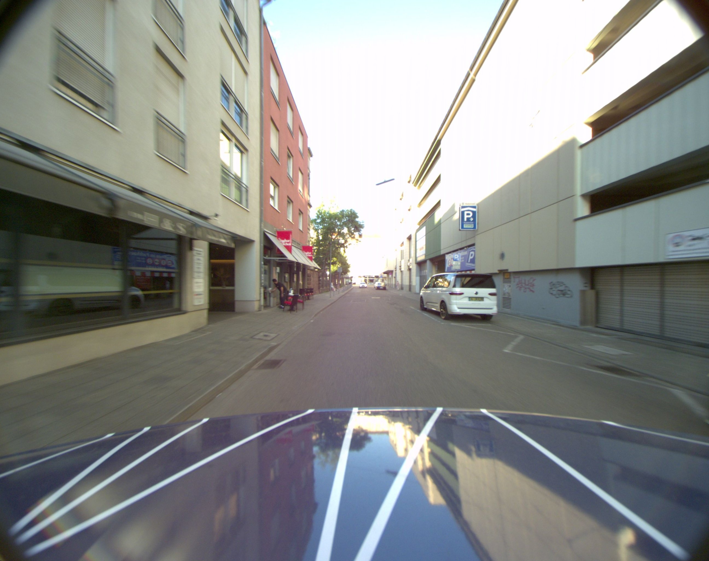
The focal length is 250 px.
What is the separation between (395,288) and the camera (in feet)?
163

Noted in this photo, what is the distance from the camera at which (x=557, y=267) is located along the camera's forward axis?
357 inches

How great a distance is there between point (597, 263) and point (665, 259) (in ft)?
5.53

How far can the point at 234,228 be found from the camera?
880 cm

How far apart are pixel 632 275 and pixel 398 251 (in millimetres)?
40556

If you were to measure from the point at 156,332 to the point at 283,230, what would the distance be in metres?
9.45

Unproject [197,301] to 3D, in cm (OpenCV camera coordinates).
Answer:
(-436, 51, 685)

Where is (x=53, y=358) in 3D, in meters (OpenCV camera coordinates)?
(-4.47, 1.11, 3.68)

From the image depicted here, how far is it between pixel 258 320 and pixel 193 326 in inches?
110

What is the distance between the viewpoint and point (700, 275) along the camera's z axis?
18.4 feet

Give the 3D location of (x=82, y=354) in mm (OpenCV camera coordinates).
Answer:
(-4456, 1158, 4062)

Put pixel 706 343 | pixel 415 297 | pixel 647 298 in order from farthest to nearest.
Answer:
pixel 415 297
pixel 647 298
pixel 706 343

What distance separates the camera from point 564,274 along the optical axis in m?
8.90

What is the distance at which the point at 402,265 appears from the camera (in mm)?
47287

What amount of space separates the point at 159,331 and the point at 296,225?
1235 centimetres

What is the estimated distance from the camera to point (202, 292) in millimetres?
7101

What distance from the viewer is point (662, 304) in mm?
6358

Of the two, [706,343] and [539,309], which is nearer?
[706,343]

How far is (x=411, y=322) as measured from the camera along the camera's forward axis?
9.88 metres

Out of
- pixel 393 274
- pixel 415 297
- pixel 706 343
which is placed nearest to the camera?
pixel 706 343

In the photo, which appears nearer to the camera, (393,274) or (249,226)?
(249,226)

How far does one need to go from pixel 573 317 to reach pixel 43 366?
42.4 feet

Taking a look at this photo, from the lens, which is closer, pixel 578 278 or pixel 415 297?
pixel 578 278
